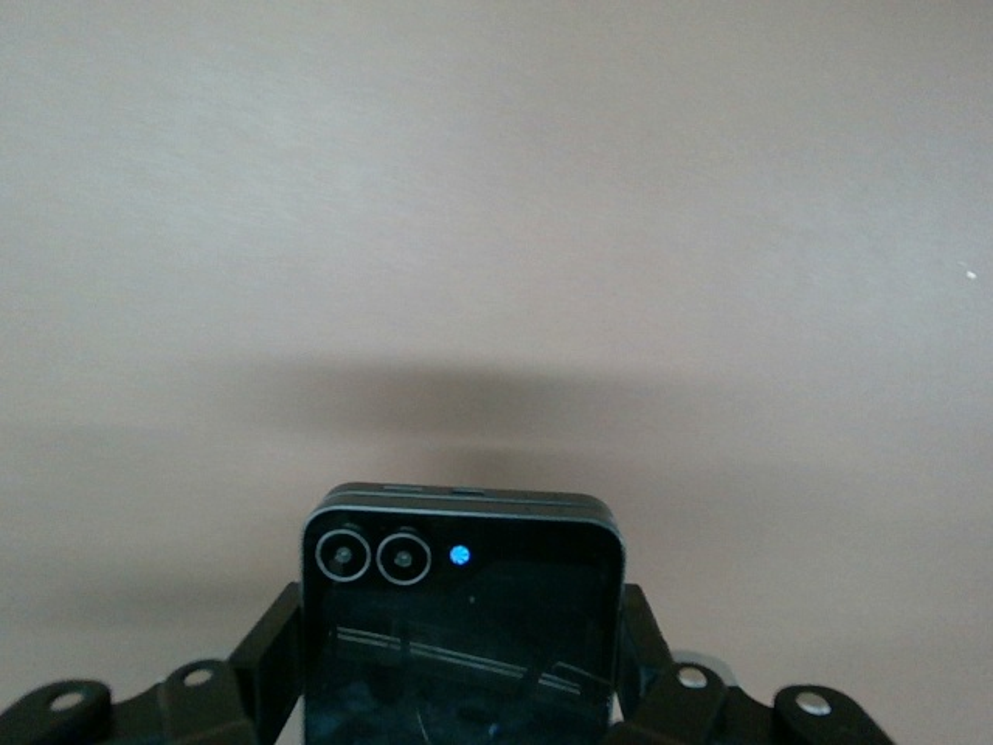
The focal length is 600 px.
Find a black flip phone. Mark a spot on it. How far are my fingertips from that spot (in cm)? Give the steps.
Where the fingertips would meet: at (463, 606), depth ≈ 16.4 cm
Black flip phone: at (463, 606), depth ≈ 12.8 cm
Forward = object depth - fingertip depth = 12.8 - 16.4 = -3.6 cm
Right of the fingertips ≈ 0.2 cm
Down from the fingertips ≈ -1.4 cm
Total distance = √(forward² + right² + down²) = √((-3.6)² + 0.2² + (-1.4)²) = 3.9 cm
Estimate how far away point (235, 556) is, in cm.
27.1
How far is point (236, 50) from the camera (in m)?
0.236
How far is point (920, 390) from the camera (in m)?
0.311
